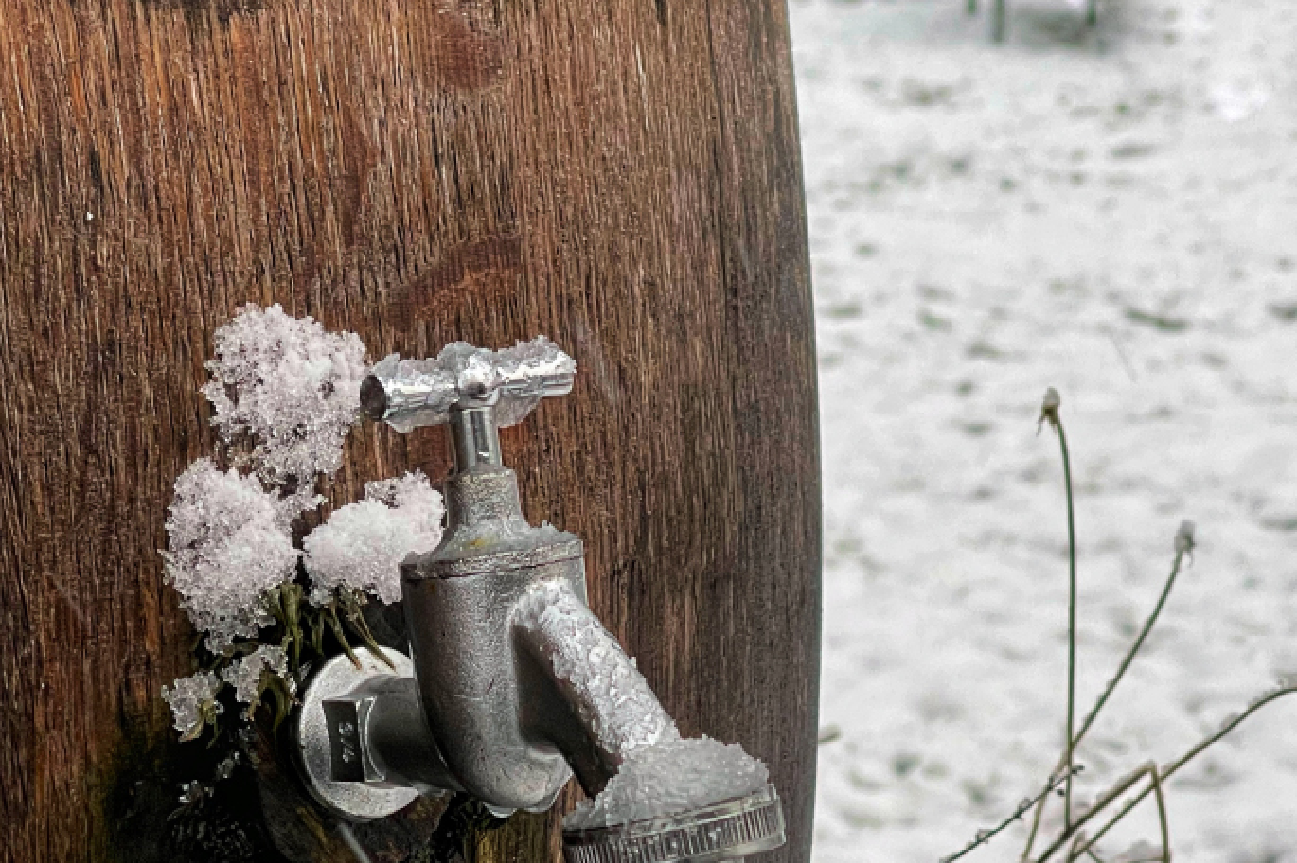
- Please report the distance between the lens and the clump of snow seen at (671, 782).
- approx. 42.7 centimetres
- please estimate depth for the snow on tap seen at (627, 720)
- approx. 43.7 centimetres
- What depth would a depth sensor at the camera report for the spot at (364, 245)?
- approx. 47.3 centimetres
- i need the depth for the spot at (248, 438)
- approx. 46.3 centimetres
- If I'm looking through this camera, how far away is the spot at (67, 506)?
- approx. 44.9 centimetres
